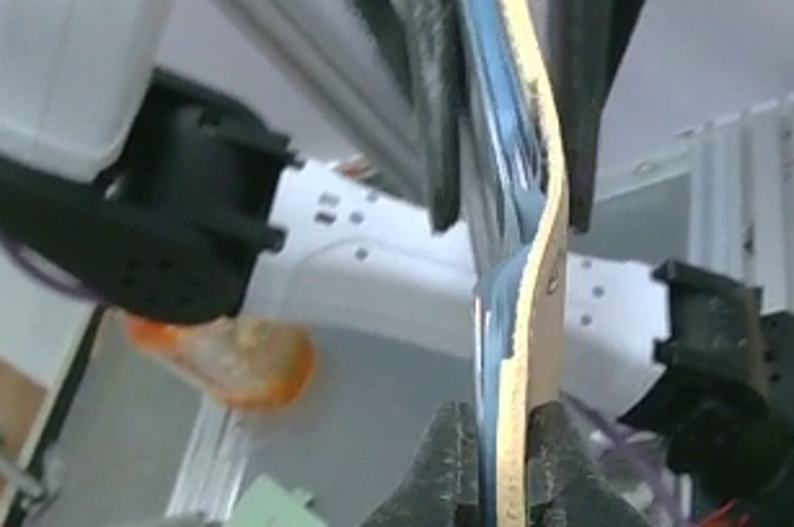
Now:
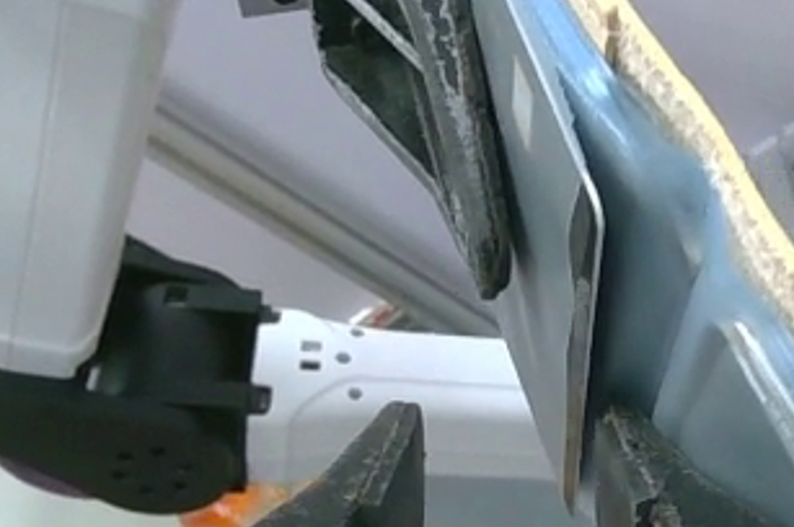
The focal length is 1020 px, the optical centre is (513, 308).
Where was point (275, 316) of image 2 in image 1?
[299, 163]
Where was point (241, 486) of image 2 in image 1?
[235, 313]
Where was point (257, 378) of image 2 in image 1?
[274, 219]
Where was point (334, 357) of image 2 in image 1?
[349, 216]
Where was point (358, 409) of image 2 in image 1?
[363, 270]
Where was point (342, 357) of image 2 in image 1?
[355, 217]
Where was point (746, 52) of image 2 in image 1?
[775, 15]
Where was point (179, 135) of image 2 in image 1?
out of view
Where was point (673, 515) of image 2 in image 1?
on the gripper
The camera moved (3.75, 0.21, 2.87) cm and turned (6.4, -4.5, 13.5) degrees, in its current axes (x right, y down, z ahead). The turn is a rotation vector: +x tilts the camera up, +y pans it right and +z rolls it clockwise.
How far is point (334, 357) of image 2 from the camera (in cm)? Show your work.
Match in image 1: (349, 216)
Lens distortion: small
Without the rotation = (349, 216) rotated by (-6.4, 4.5, -13.5) degrees = (427, 361)
Shift in x = 427 - 334 = 93 px
Pixels from centre = 427 - 513 = -86 px
Depth = (focal length * move right - pixels from centre * move ahead) / shift = (1020 * 3.75 - (-86) * 2.87) / 93 = (3825 - (-246.82)) / 93 = 4071.82 / 93 = 43.8 cm
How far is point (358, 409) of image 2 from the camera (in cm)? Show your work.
Match in image 1: (363, 270)
Lens distortion: small
Without the rotation = (363, 270) rotated by (-6.4, 4.5, -13.5) degrees = (452, 410)
Shift in x = 452 - 358 = 94 px
Pixels from centre = 452 - 513 = -61 px
Depth = (focal length * move right - pixels from centre * move ahead) / shift = (1020 * 3.75 - (-61) * 2.87) / 94 = (3825 - (-175.07)) / 94 = 4000.07 / 94 = 42.6 cm
